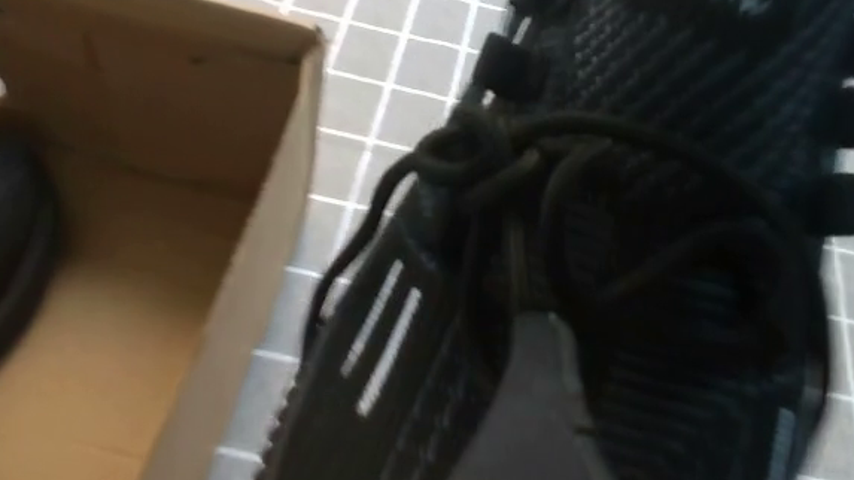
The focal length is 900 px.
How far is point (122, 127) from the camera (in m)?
0.442
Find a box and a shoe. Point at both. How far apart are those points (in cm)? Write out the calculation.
Box: at (166, 103), depth ≈ 42.2 cm
Shoe: at (17, 233), depth ≈ 39.5 cm
Gap in the image plane ≈ 8.1 cm
Depth gap = 42.2 − 39.5 = 2.7 cm
Distance = √(gap in the image plane² + depth gap²) = √(8.1² + 2.7²) = 8.5 cm
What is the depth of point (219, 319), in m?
0.303
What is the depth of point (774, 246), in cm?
14.6
